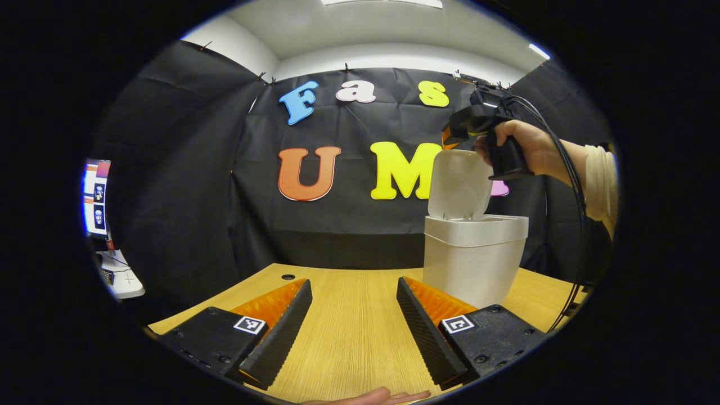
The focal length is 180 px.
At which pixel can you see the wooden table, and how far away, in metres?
[349, 337], 0.259 metres

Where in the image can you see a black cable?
[571, 174]

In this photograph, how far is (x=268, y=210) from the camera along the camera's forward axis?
784 millimetres

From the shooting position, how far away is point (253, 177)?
2.631 feet

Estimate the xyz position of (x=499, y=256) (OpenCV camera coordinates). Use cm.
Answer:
(23.7, 9.7, 22.3)

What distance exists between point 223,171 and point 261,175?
0.784ft

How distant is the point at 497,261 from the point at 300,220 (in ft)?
2.385

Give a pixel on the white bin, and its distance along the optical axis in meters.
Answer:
(473,264), 0.232 meters

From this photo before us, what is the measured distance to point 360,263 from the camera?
718 millimetres

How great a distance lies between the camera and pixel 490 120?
0.590 feet

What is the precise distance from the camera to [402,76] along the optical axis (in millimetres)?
820

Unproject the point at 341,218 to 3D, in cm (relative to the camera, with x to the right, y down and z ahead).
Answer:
(-7.2, 5.8, 74.6)

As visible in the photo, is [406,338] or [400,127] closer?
[406,338]

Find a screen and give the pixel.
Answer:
(96,196)

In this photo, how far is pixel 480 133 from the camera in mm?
224

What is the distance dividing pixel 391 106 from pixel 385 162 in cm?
37.5

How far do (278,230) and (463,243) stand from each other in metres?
0.751

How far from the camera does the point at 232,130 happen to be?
2.501 feet

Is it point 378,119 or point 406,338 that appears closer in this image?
point 406,338

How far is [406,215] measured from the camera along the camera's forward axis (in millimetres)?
727
